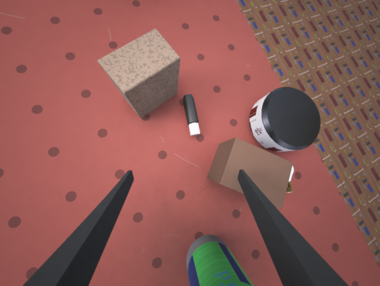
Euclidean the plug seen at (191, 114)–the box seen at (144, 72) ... 7 cm
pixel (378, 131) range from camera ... 134 cm
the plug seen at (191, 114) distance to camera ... 17 cm
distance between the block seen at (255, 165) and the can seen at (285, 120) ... 8 cm
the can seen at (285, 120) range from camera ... 16 cm
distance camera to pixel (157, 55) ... 12 cm
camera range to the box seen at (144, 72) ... 11 cm
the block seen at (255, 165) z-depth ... 13 cm
